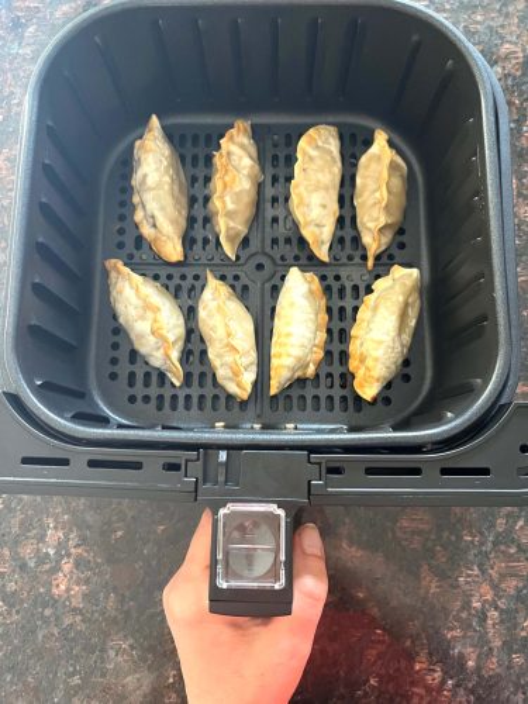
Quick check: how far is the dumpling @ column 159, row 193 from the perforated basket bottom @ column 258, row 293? About 3.3 in.
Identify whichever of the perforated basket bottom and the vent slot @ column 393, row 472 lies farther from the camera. The perforated basket bottom.
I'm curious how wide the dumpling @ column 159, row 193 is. About 1.3 in.
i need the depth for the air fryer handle About 18.2 in.
